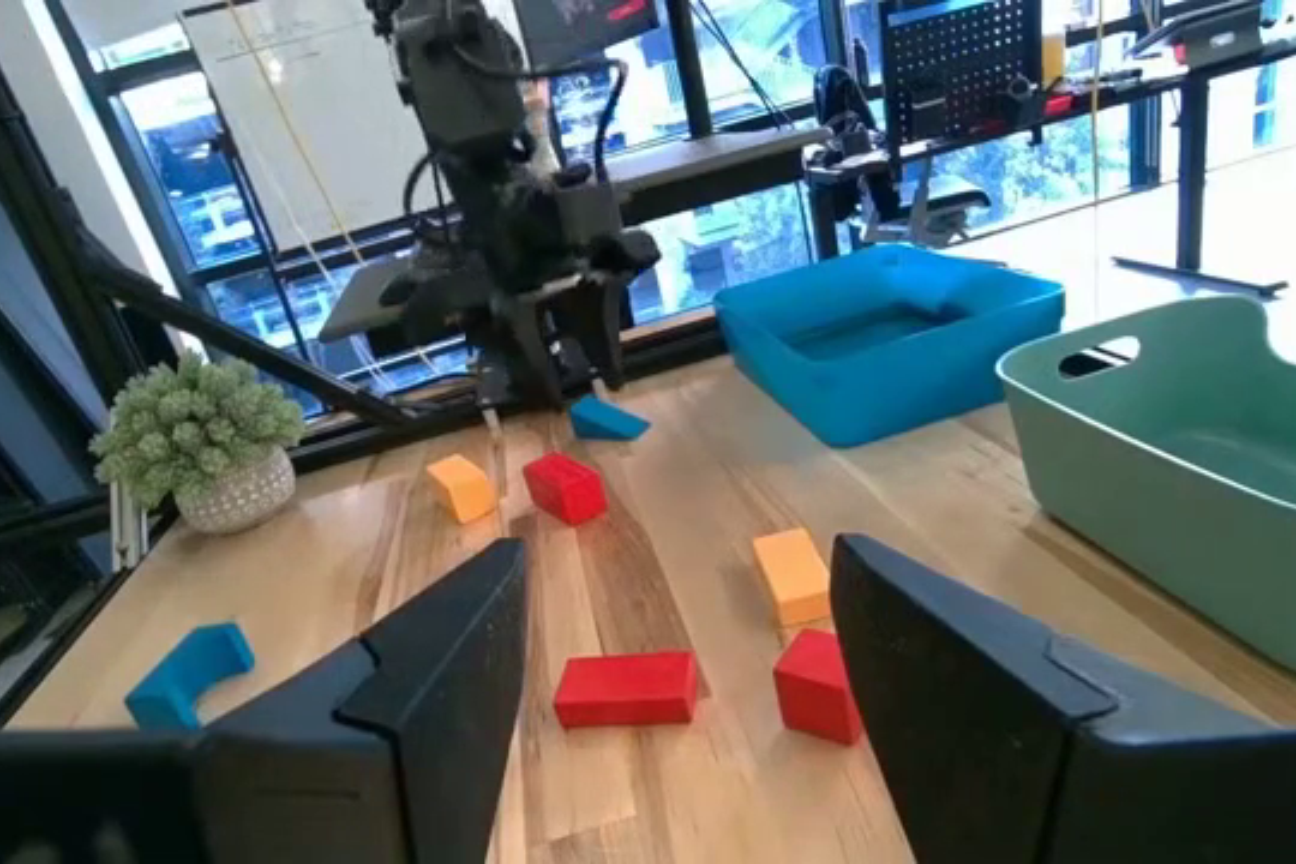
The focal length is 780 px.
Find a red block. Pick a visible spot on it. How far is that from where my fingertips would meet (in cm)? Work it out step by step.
Where the fingertips would meet: at (691, 567), depth: about 10.9 cm
Red block: at (630, 687), depth: about 33.9 cm
Forward = object depth - fingertip depth = 33.9 - 10.9 = 23.0 cm
Right of the fingertips: about -0.4 cm
Down from the fingertips: about 9.2 cm
Total distance = sqrt(forward^2 + right^2 + down^2) = sqrt(23.0^2 + (-0.4)^2 + 9.2^2) = 24.8 cm
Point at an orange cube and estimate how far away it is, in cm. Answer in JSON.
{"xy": [464, 488], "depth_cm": 55.8}
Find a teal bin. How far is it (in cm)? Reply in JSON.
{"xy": [1162, 418], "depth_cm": 42.4}
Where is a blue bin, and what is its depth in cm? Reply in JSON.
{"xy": [831, 332], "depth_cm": 74.5}
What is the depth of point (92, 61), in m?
2.770
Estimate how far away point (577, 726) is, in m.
0.346
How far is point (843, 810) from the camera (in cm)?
27.9
